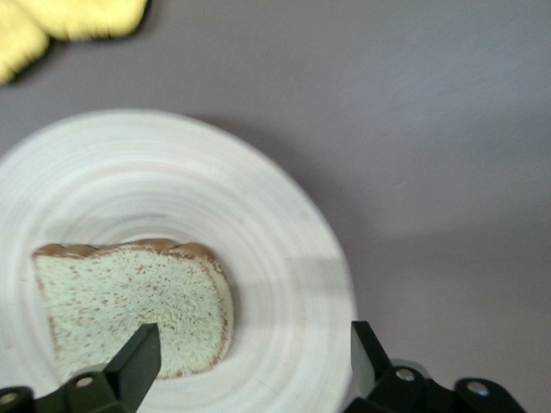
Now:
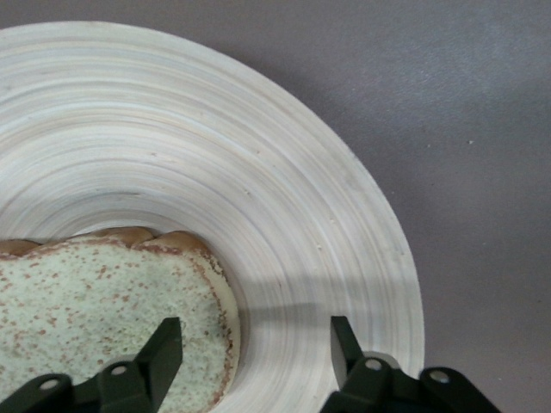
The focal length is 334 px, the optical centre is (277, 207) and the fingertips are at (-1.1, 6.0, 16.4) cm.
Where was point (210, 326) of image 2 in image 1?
[212, 309]
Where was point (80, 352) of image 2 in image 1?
[122, 324]
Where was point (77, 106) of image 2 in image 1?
[128, 159]
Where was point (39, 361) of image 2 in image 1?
[94, 330]
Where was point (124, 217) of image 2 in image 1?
[155, 231]
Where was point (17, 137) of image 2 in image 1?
[88, 178]
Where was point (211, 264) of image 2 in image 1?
[214, 266]
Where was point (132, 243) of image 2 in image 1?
[161, 250]
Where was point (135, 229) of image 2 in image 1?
[163, 240]
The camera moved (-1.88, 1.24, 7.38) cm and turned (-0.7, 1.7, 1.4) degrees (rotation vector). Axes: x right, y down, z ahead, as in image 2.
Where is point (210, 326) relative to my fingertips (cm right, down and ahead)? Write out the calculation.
In image 1: (212, 309)
Lens distortion: small
With the camera's turn undone = (212, 309) rotated by (0.7, -1.7, -1.4) degrees = (204, 307)
Parallax in y = 307 - 326 = -19 px
Pixels from centre = 307 - 207 = 100 px
Depth = (focal length * move down - pixels from centre * move ahead) / parallax = (334 * 1.24 - 100 * 7.38) / (-19) = (414.16 - 738) / (-19) = -323.84 / (-19) = 17.0 cm
Right of the camera = (x - centre x) * depth / focal length = (210 - 277) * 17.0 / 334 = -3.4 cm
Down from the camera = (y - centre y) * depth / focal length = (326 - 207) * 17.0 / 334 = 6.1 cm
From the fingertips = (right, down, depth) - fingertips = (-3.4, 6.1, 17.0) - (-1.1, 6.0, 16.4) = (-2.3, 0.1, 0.6) cm
Would the fingertips close on that exact spot? maybe
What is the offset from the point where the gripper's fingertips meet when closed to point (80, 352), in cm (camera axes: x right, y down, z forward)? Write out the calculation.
In image 1: (122, 324)
Lens distortion: small
With the camera's turn undone = (122, 324) rotated by (0.7, -1.7, -1.4) degrees = (113, 325)
Parallax in x = 113 - 80 = 33 px
Pixels from centre = 113 - 277 = -164 px
Depth = (focal length * move right - pixels from centre * move ahead) / parallax = (334 * (-1.88) - (-164) * 7.38) / 33 = (-627.92 - (-1210.32)) / 33 = 582.4 / 33 = 17.6 cm
Right of the camera = (x - centre x) * depth / focal length = (80 - 277) * 17.6 / 334 = -10.4 cm
Down from the camera = (y - centre y) * depth / focal length = (352 - 207) * 17.6 / 334 = 7.6 cm
From the fingertips = (right, down, depth) - fingertips = (-10.4, 7.6, 17.6) - (-1.1, 6.0, 16.4) = (-9.3, 1.6, 1.2) cm
Would the fingertips close on that exact spot? no
